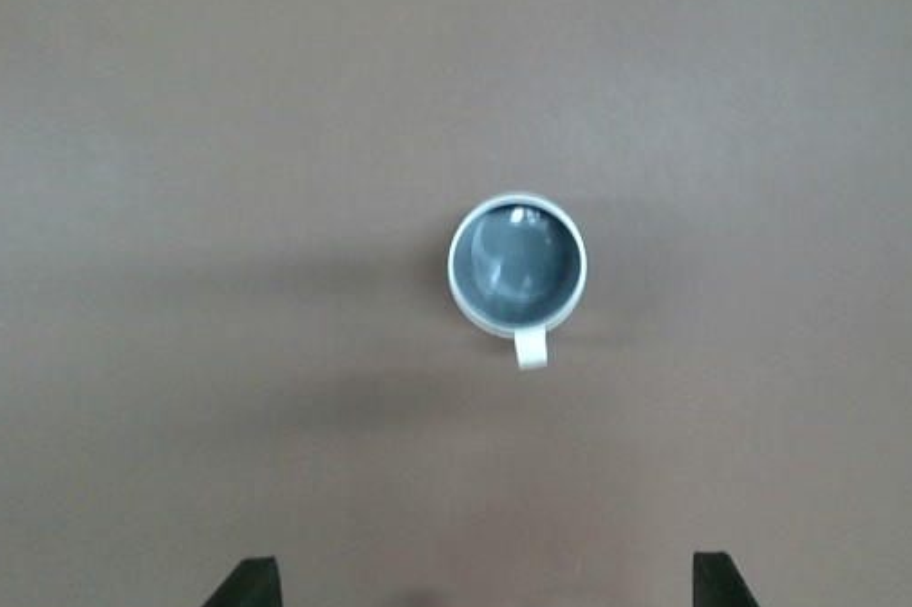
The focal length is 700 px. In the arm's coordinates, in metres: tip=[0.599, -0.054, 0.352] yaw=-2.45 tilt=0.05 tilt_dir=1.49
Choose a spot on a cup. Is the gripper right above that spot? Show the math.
Cup: at (519, 262)
Spot straight below the gripper: (527, 340)
Error right in the image ≈ -0.006 m
Error up in the image ≈ 0.044 m
Image right, in the arm's axes = (cos(yaw), sin(yaw)) = (cos(-2.45), sin(-2.45)) = (-0.770, -0.638)
Image up, in the arm's axes = (-sin(yaw), cos(yaw)) = (0.638, -0.770)
Move = error right * image right + error up * image up = -0.006 * (-0.770, -0.638) + 0.044 * (0.638, -0.770) = (0.033, -0.030) m
Target = tip + move = (0.599, -0.054) + (0.033, -0.030) = (0.632, -0.084) m
Distance to move = sqrt(0.033^2 + (-0.030)^2) = 0.045 m
Lined up (within 0.02 m)? 0.045 >= 0.02, so no
